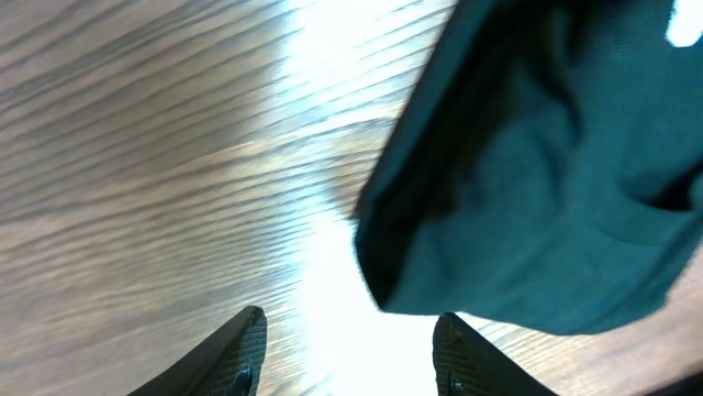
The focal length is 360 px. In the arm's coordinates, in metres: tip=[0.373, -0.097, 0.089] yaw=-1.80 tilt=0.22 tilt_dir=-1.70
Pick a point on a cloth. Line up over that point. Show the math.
Cloth: pixel (531, 201)
Going straight down, the gripper lands at: (309, 185)
Gap right in the picture ≈ 0.124 m
Gap up in the picture ≈ -0.015 m
Picture right, in the arm's axes = (cos(yaw), sin(yaw)) = (cos(-1.80), sin(-1.80)) = (-0.227, -0.974)
Picture up, in the arm's axes = (-sin(yaw), cos(yaw)) = (0.974, -0.227)
Move = gap right × picture right + gap up × picture up = 0.124 × (-0.227, -0.974) + (-0.015) × (0.974, -0.227) = (-0.043, -0.117) m
New position = tip + move = (0.373, -0.097) + (-0.043, -0.117) = (0.330, -0.214) m
Length of the move = √((-0.043)² + (-0.117)²) = 0.125 m
Lined up before moving (within 0.02 m)? 0.125 ≥ 0.02, so no
